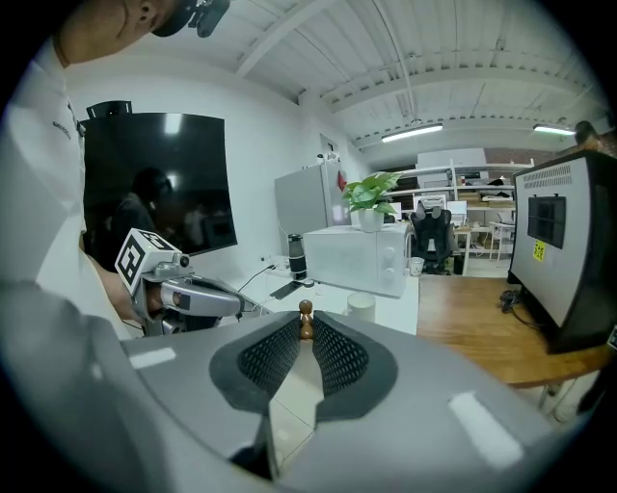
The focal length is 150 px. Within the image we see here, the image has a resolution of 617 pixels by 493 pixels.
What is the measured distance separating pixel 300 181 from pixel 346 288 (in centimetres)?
93.1

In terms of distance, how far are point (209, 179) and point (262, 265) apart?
29.67 inches

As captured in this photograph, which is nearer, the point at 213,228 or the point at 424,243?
the point at 213,228

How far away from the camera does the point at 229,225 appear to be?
698mm

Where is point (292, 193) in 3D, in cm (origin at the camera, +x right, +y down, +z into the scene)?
(-14.7, -44.1, 123.8)

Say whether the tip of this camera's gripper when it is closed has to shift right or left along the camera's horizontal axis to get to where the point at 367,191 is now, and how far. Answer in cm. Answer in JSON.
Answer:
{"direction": "right", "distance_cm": 17.9}

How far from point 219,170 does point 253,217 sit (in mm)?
586

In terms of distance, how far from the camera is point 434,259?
1.637m

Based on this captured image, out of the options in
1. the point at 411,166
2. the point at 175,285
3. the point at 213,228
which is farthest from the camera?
the point at 411,166

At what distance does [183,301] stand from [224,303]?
0.165ft

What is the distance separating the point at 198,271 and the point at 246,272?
350mm

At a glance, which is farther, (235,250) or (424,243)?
(424,243)

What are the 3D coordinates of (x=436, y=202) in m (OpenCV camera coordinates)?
(1.526, -0.485, 1.390)

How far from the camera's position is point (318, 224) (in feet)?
3.795

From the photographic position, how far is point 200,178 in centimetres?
56.3

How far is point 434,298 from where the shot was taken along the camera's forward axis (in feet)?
1.508

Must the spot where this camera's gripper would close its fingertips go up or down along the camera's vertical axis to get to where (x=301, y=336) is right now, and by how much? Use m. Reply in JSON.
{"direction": "down", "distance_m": 0.019}

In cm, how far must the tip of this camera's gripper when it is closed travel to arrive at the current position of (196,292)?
13.1

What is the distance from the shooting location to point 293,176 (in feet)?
3.917

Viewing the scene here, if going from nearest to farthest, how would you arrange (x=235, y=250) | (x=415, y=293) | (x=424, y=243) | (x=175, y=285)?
(x=175, y=285), (x=415, y=293), (x=235, y=250), (x=424, y=243)

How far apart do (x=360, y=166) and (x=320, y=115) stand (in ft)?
6.404

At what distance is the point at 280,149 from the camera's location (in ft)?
4.488

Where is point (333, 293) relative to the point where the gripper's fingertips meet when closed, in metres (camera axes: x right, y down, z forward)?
(0.113, 0.172, 0.518)

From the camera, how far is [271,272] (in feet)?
3.087

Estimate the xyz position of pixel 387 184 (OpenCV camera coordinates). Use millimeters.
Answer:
(228, -172, 380)

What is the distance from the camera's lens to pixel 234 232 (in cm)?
72.1

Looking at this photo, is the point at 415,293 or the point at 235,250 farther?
the point at 235,250
